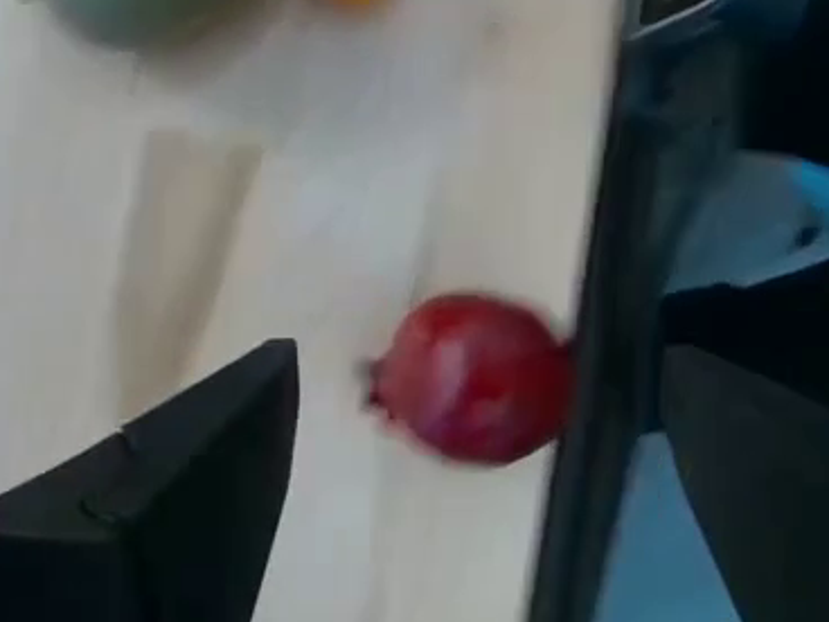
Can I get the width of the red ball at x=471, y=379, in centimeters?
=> 5 centimeters or so.
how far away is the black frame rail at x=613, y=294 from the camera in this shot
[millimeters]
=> Approximately 231 millimeters.
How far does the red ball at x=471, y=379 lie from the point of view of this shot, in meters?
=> 0.18 meters.
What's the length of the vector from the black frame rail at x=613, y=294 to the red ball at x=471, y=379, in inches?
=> They're about 3 inches apart.
